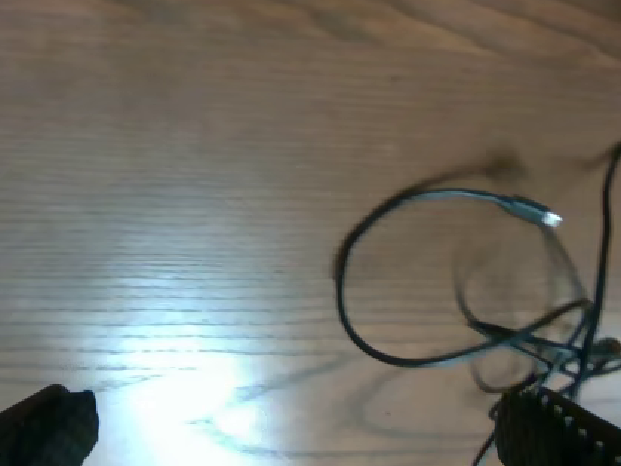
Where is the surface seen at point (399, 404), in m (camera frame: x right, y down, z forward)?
(0.059, 0.115, 0.322)

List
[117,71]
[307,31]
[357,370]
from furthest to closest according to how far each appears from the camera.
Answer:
[357,370], [307,31], [117,71]

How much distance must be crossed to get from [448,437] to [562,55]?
0.857ft

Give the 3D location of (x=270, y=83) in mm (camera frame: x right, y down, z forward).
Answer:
(-20, -74, 241)

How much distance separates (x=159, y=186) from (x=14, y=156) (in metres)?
0.065

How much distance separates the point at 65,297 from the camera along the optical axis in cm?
23.9

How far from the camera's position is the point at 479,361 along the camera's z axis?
1.090 feet

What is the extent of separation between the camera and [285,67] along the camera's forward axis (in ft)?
0.791

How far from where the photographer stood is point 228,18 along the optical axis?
22.7 centimetres

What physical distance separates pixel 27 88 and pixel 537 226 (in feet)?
0.977

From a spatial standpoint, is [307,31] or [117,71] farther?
[307,31]

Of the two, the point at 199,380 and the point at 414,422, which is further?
the point at 414,422

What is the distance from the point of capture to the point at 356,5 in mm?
243

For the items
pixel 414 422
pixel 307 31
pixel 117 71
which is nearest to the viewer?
pixel 117 71

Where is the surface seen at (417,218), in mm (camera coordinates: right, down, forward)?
(63, -8, 287)

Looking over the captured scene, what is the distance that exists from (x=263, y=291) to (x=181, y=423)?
9.3 centimetres

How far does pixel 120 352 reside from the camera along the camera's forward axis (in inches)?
10.04

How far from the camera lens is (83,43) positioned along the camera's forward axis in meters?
0.212

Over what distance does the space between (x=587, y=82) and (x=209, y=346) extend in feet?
0.903

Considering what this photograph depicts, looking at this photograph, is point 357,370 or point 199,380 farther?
point 357,370

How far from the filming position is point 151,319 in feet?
0.838

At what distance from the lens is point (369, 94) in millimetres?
258

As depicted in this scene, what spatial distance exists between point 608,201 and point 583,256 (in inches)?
1.57
